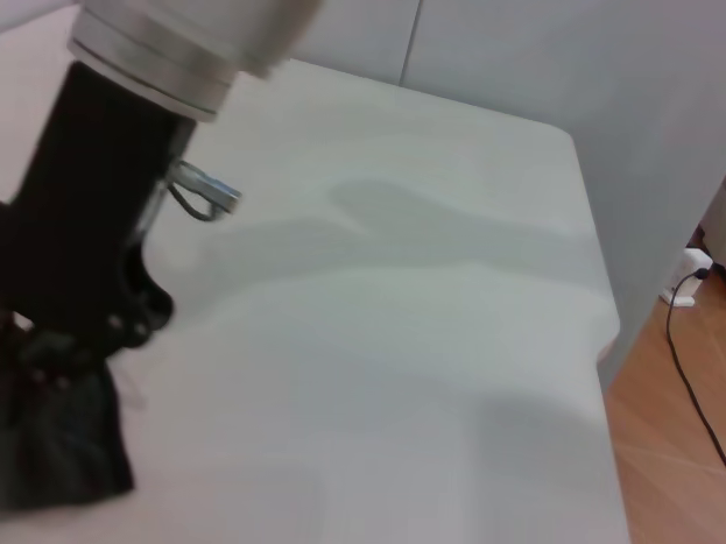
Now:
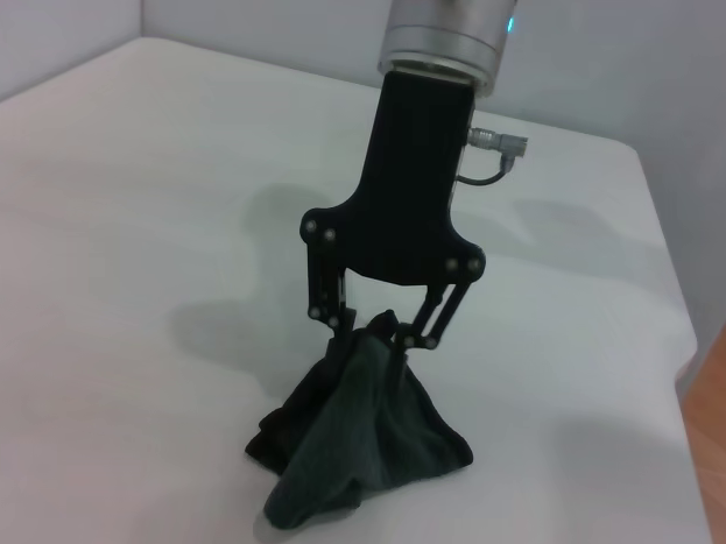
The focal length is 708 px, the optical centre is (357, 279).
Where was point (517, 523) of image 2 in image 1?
[437, 502]
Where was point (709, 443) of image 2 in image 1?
[639, 422]
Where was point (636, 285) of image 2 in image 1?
[564, 268]
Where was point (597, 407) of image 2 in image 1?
[520, 387]
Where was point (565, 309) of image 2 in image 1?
[494, 291]
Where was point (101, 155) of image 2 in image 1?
[21, 128]
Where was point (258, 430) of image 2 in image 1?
hidden
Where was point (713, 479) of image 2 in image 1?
[643, 457]
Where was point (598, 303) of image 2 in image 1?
[526, 285]
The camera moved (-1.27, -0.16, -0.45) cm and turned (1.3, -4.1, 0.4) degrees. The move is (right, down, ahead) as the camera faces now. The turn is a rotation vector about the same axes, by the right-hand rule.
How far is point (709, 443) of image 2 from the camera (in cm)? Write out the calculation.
Same point in image 1: (639, 422)
Lens distortion: small
With the camera's turn undone = (639, 422) rotated by (-1.3, 4.1, -0.4) degrees = (702, 441)
Shift in x = 702 − 709 = -7 px, too small to triangulate
Depth ≈ 147.7 cm
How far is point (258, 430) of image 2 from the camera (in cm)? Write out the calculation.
Same point in image 1: hidden, so can't triangulate
Depth ≈ 35.8 cm
